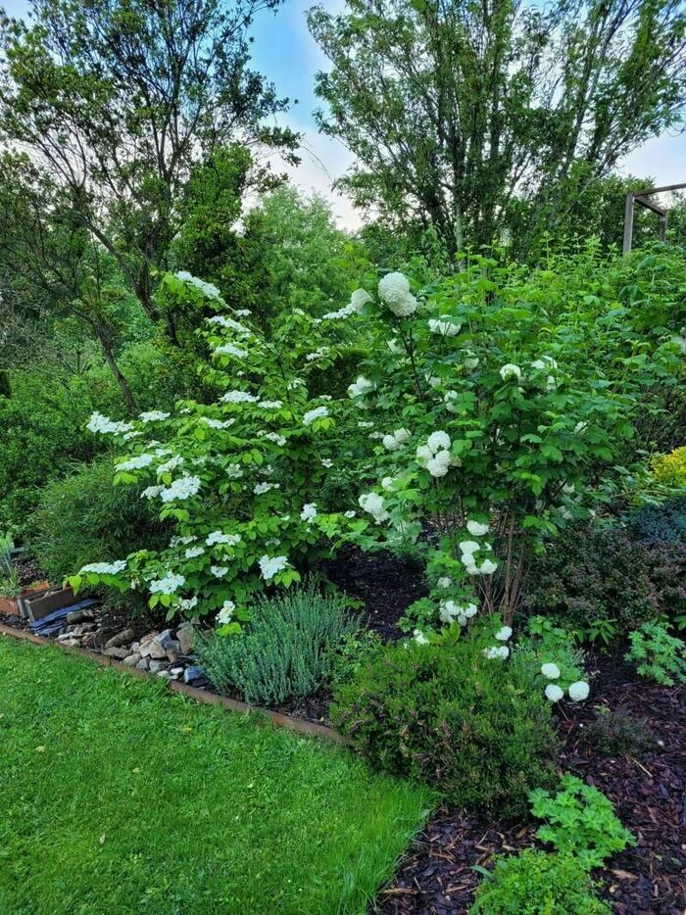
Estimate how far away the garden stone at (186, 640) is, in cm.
324.8
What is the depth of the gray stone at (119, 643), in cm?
350.1
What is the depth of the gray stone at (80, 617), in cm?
393.8
